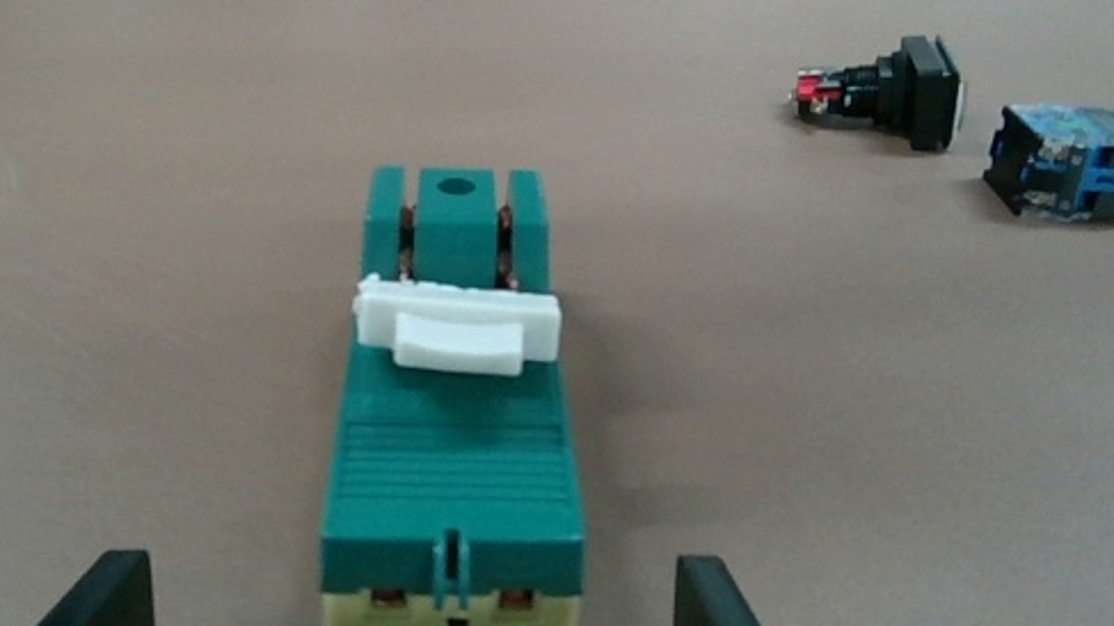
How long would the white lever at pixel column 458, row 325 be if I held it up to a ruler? Judging from the image, the white lever at pixel column 458, row 325 is about 3.7 centimeters long.
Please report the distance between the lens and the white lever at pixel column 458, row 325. Seen from the camera, the white lever at pixel column 458, row 325 lies at a depth of 16.1 centimeters.
